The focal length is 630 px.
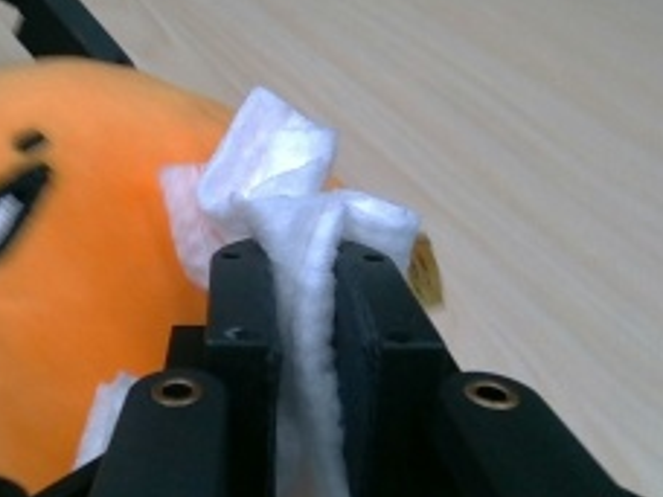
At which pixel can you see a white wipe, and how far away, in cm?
(292, 207), 11.0 cm

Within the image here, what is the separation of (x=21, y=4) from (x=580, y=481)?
6.45 inches

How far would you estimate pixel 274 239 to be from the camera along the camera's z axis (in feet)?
0.339

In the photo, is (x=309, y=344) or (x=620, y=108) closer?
(x=309, y=344)

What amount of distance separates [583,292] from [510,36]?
0.182 meters

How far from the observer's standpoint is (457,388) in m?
0.071

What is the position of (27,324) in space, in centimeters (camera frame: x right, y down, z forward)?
(-4.5, 1.1, 8.8)

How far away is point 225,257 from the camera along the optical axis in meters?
0.093

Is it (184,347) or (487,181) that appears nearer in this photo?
(184,347)

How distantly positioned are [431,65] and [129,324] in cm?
28.0

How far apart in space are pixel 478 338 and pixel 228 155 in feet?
0.451

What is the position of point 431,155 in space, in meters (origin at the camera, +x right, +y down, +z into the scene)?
(0.043, -0.042, 0.292)

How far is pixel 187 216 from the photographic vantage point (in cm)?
11.4

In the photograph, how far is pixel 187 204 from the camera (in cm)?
11.5

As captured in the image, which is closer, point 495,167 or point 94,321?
point 94,321

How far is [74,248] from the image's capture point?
9.6cm

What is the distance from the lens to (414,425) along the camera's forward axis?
76 millimetres

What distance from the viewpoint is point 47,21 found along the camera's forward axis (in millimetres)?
153
